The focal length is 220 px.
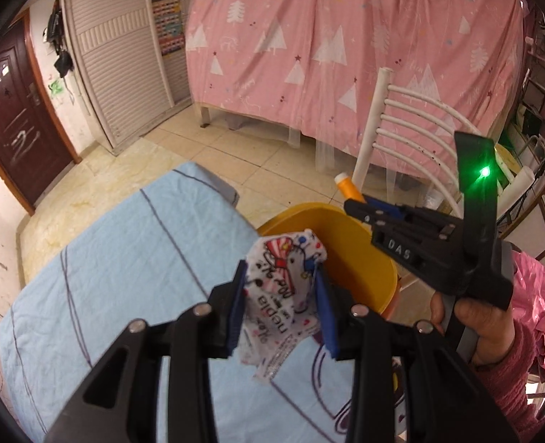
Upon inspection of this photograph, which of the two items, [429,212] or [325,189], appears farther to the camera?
[325,189]

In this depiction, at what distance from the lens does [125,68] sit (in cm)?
121.9

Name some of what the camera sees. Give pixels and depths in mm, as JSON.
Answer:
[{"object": "yellow bin", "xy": [353, 248], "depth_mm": 400}, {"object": "pink curtain", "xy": [349, 61], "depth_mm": 840}, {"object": "light blue cloth", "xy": [115, 270], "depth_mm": 201}, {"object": "crumpled white printed wrapper", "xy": [277, 287], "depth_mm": 99}, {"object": "spool", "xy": [349, 188], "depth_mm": 224}]

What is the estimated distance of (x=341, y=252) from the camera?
16.83 inches

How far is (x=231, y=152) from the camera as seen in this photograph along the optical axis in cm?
151.5

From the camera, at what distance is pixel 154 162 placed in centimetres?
151.3

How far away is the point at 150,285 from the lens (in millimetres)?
193

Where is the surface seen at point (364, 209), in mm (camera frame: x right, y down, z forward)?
(86, -11, 197)

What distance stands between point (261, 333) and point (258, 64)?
1407 mm

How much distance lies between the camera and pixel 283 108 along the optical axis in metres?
1.196

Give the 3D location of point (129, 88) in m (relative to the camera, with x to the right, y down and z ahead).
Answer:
(-1.278, -1.161, 1.386)

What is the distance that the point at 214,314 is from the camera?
0.077m

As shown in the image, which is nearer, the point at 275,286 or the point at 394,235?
the point at 275,286

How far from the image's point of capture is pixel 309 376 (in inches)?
5.61

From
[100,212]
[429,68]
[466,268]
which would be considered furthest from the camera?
[100,212]

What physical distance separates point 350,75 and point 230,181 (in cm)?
92.9

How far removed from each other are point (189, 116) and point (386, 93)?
201.7 cm

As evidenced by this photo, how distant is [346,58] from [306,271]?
116.6 centimetres
